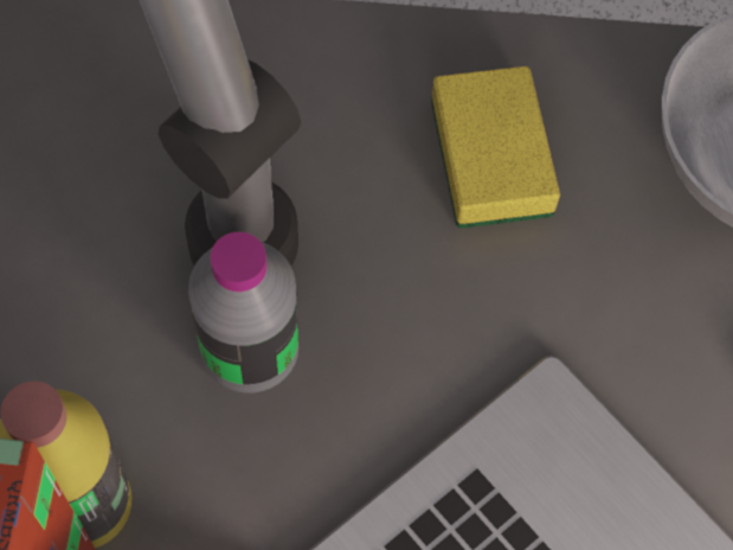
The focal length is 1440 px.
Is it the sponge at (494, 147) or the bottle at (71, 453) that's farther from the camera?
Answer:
The sponge
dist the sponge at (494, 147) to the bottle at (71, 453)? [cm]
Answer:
35.0 centimeters
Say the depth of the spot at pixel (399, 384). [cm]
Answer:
89.0 centimeters
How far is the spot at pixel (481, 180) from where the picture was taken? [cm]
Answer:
91.8 centimeters
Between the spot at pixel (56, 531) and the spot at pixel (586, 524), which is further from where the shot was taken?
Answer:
The spot at pixel (586, 524)
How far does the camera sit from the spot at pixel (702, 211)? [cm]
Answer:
94.6 centimeters
